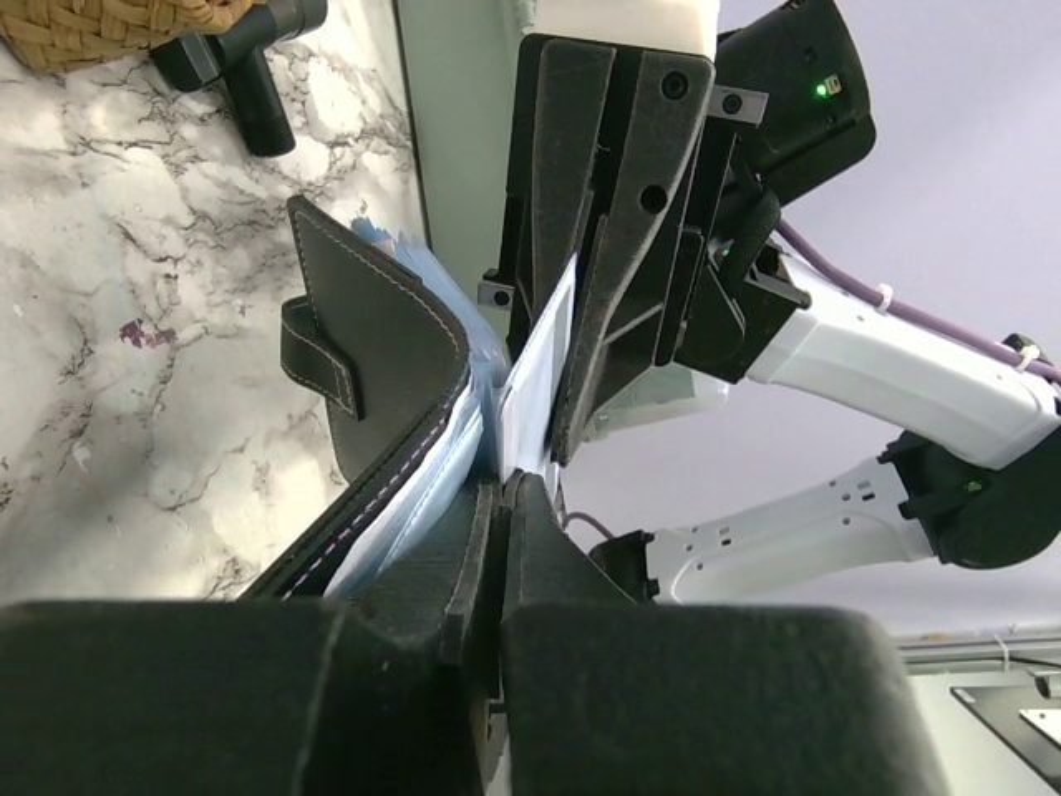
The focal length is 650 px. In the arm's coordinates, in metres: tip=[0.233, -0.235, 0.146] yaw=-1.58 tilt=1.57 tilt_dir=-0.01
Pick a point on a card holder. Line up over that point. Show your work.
Card holder: at (372, 349)
Where the gripper would land: (36, 560)
Error right in the image ≈ -0.025 m (measured in the arm's xy plane; from this camera angle, the point appears right of the landing spot)
Error up in the image ≈ 0.029 m
Image right, in the arm's axes = (cos(yaw), sin(yaw)) = (cos(-1.58), sin(-1.58)) = (-0.009, -1.000)
Image up, in the arm's axes = (-sin(yaw), cos(yaw)) = (1.000, -0.009)
Move = error right × image right + error up × image up = -0.025 × (-0.009, -1.000) + 0.029 × (1.000, -0.009) = (0.029, 0.025) m
Goal = tip + move = (0.233, -0.235) + (0.029, 0.025) = (0.262, -0.210) m
Distance to move = √(0.029² + 0.025²) = 0.038 m
Lined up to begin with (within 0.02 m)? 0.038 ≥ 0.02, so no
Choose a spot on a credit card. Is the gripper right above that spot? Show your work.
Credit card: at (534, 378)
Where the gripper would land: (36, 560)
Error right in the image ≈ -0.016 m (measured in the arm's xy plane; from this camera angle, the point appears right of the landing spot)
Error up in the image ≈ 0.017 m
Image right, in the arm's axes = (cos(yaw), sin(yaw)) = (cos(-1.58), sin(-1.58)) = (-0.009, -1.000)
Image up, in the arm's axes = (-sin(yaw), cos(yaw)) = (1.000, -0.009)
Move = error right × image right + error up × image up = -0.016 × (-0.009, -1.000) + 0.017 × (1.000, -0.009) = (0.017, 0.016) m
Goal = tip + move = (0.233, -0.235) + (0.017, 0.016) = (0.250, -0.219) m
Distance to move = √(0.017² + 0.016²) = 0.023 m
Lined up (within 0.02 m)? 0.023 ≥ 0.02, so no
